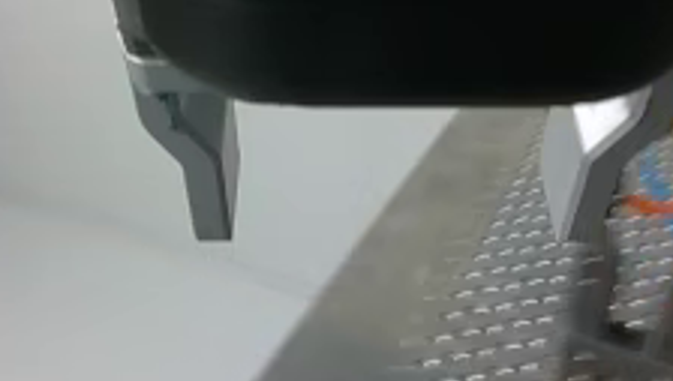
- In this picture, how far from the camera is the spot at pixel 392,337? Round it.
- 43 centimetres
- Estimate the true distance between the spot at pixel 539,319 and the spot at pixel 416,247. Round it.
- 8 centimetres
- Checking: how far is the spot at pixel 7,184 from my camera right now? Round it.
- 172 centimetres
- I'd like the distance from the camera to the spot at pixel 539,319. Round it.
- 46 centimetres
